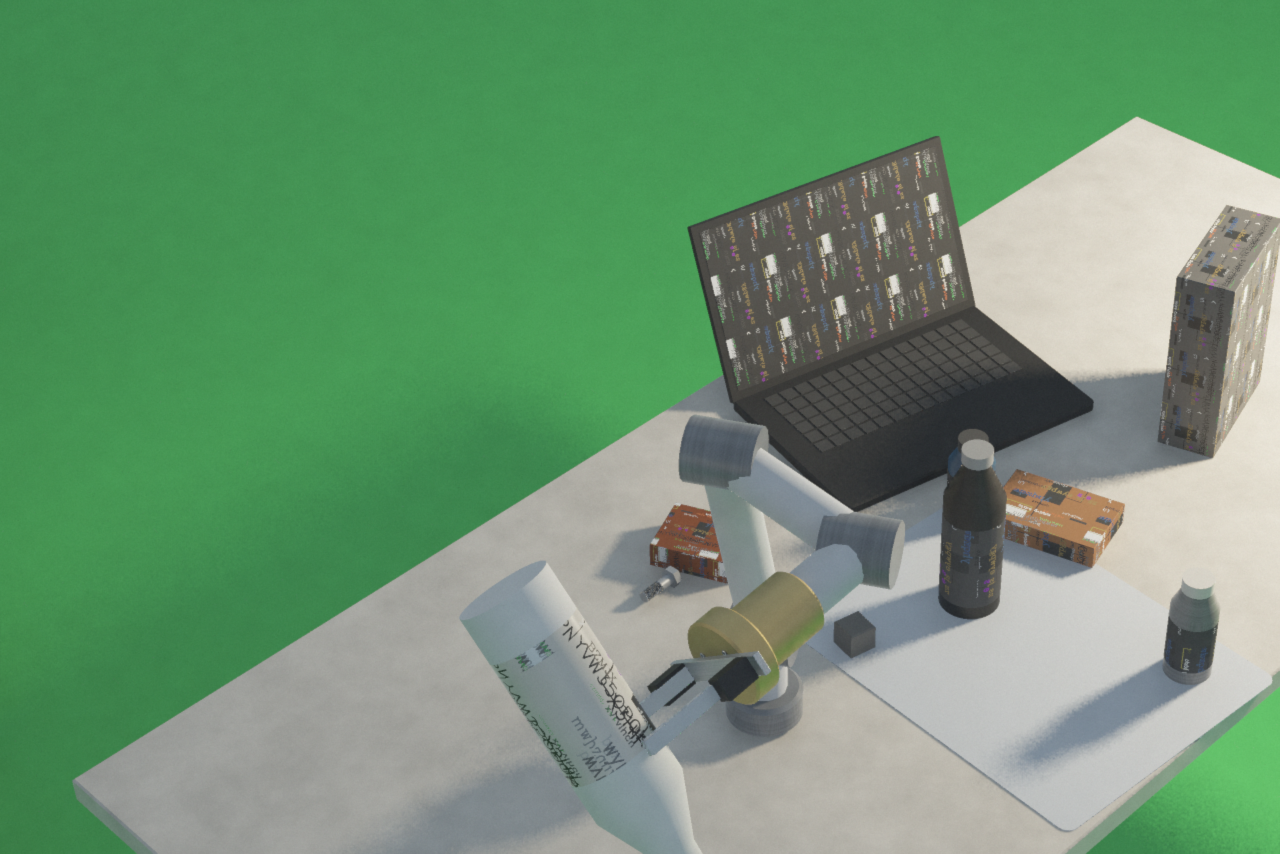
The picture puts the block at (854, 634) at a depth of 240 centimeters.
A grasp on the bottle at (972, 536) requires a jaw opening of about 6 centimeters.
Comparing the laptop at (867, 329) with the bottle at (972, 536), the nearer to the camera is the bottle.
